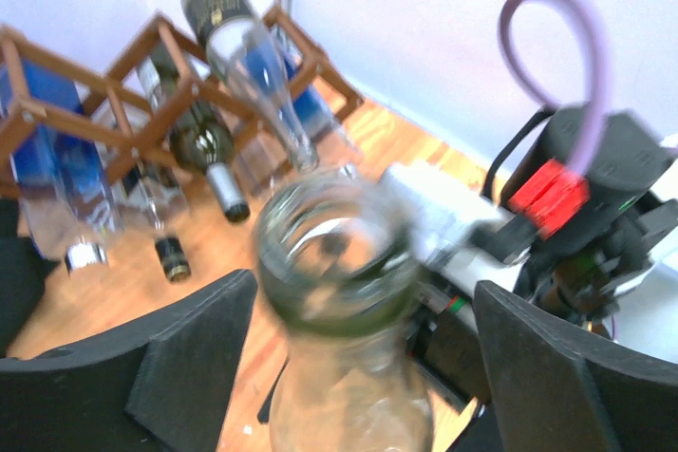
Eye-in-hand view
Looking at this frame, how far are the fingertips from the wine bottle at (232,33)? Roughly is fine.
17 inches
